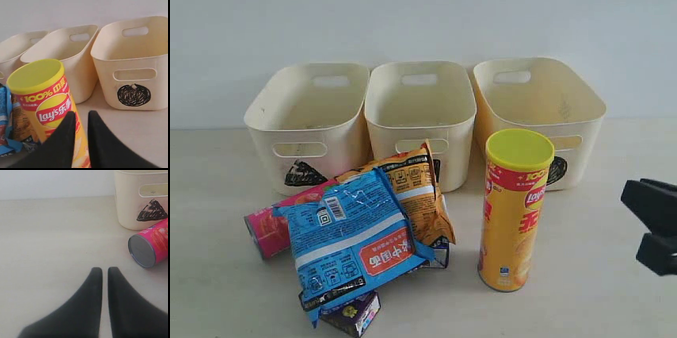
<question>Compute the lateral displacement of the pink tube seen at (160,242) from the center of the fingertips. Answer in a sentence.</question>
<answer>Measured left/right from the fingertips, the pink tube seen at (160,242) sits 9.5 centimeters right.</answer>
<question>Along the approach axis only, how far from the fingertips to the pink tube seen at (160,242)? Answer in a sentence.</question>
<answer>The forward distance from the fingertips along the gripper's axis to the pink tube seen at (160,242) is 22.0 centimeters.</answer>
